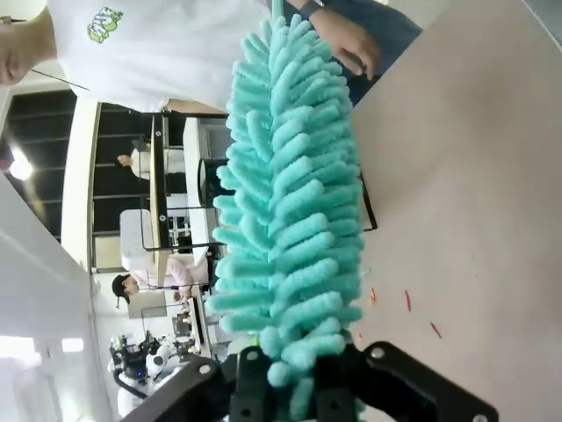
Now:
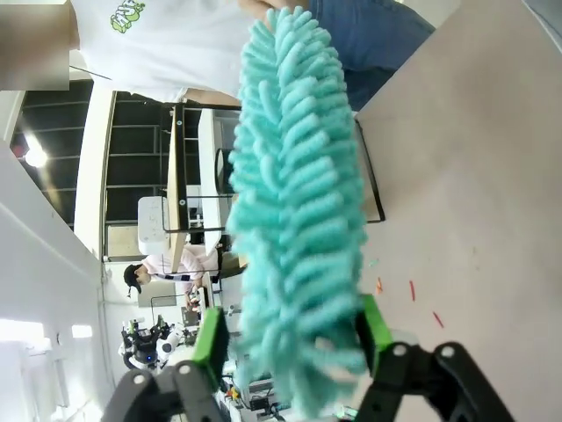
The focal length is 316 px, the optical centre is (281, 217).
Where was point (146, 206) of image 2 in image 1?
[129, 219]
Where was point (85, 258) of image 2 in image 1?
[73, 271]
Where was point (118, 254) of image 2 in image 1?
[106, 266]
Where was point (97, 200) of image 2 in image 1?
[84, 211]
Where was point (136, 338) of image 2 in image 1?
[125, 355]
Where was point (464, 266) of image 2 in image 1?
[463, 275]
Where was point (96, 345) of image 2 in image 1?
[87, 358]
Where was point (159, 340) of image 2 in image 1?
[148, 356]
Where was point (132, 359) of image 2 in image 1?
[122, 375]
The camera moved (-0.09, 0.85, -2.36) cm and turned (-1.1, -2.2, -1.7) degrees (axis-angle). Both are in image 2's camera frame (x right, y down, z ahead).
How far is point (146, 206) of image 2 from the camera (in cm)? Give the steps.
Match in image 1: (129, 219)
Lens distortion: too large to triangulate
Estimated depth ≈ 68.0 cm
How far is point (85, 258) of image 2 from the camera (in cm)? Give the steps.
Match in image 1: (73, 271)
Lens distortion: too large to triangulate
Estimated depth ≈ 441.5 cm
